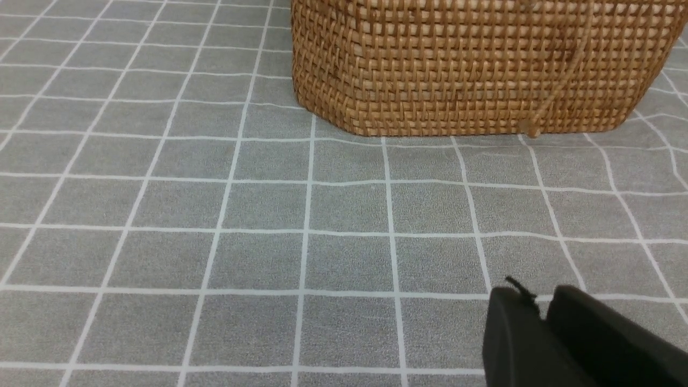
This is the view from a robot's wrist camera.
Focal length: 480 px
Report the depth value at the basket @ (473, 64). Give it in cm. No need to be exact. About 28 centimetres.
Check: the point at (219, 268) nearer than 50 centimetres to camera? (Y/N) Y.
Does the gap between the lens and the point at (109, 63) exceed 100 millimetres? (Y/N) Y.
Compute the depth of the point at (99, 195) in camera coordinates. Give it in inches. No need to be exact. About 10 inches.
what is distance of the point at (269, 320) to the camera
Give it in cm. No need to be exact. About 22 centimetres.
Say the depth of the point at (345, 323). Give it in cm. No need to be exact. About 22 centimetres.
